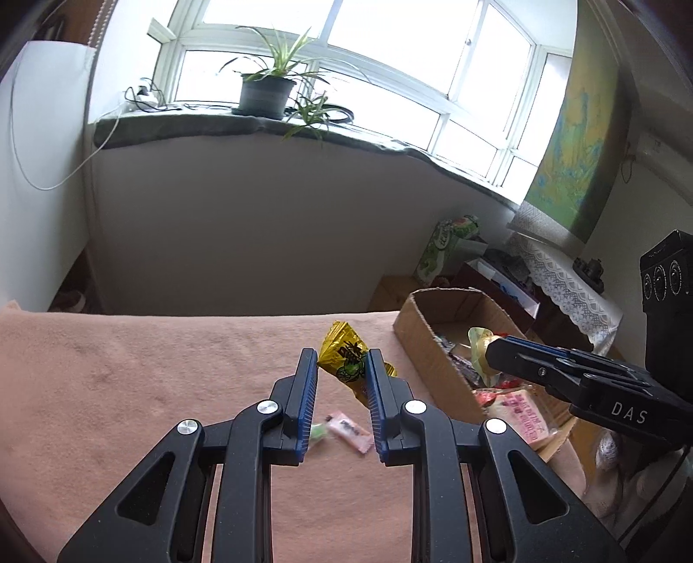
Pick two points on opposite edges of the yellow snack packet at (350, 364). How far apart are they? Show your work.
True size ≈ 2.1 cm
Opposite edges: (338, 379), (366, 346)
Size in pixels = √((366 - 338)² + (379 - 346)²) = 43 px
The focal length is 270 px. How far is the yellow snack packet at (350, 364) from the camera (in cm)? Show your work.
Distance = focal length · true size / size in pixels = 270 · 2.1 / 43 = 13.2 cm
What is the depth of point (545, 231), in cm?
112.7
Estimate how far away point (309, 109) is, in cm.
44.5
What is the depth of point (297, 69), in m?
0.983
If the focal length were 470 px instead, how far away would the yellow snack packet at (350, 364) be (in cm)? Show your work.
Distance = focal length · true size / size in pixels = 470 · 2.1 / 43 = 23.0 cm
